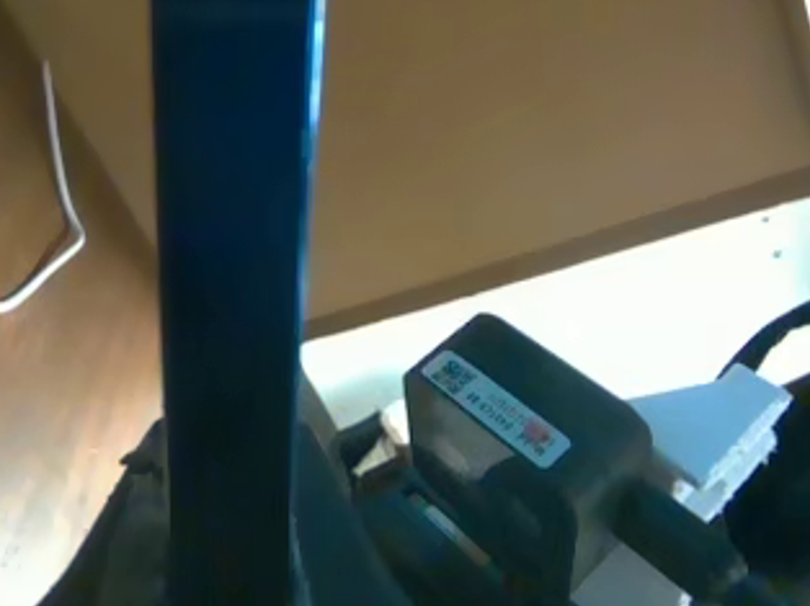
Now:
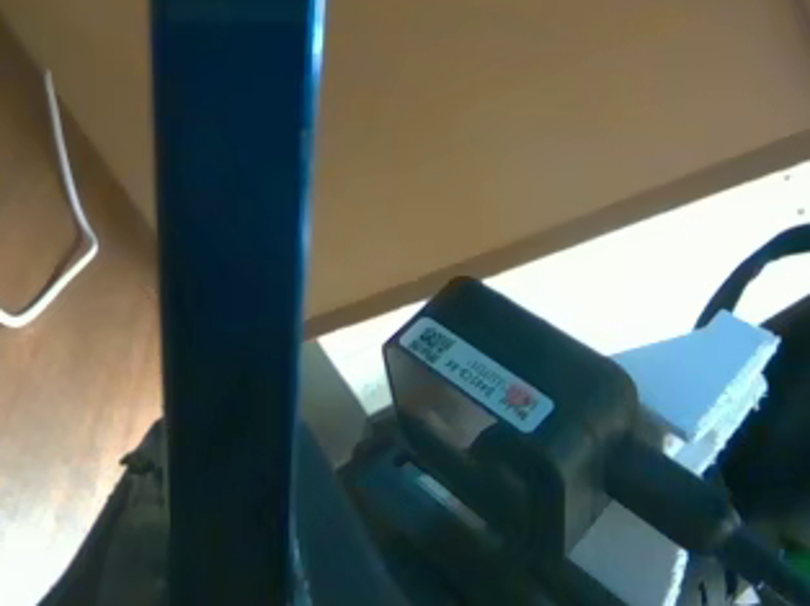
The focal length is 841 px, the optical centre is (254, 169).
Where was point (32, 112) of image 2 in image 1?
[28, 100]
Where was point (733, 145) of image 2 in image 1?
[720, 180]
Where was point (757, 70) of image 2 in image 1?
[748, 108]
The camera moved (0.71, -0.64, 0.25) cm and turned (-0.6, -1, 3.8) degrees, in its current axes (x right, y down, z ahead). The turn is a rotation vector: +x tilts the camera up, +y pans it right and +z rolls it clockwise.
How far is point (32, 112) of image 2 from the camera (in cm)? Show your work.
In image 1: (28, 100)
Lens distortion: small
With the camera's turn undone = (28, 100) rotated by (0.6, 1, -3.8) degrees = (39, 106)
Disparity in x = 39 - 32 = 7 px, too small to triangulate
Estimated depth: about 93.3 cm
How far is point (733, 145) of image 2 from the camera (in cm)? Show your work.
In image 1: (720, 180)
Lens distortion: small
With the camera's turn undone = (720, 180) rotated by (0.6, 1, -3.8) degrees = (739, 140)
Disparity in x = 739 - 733 = 6 px, too small to triangulate
Estimated depth: about 91.7 cm
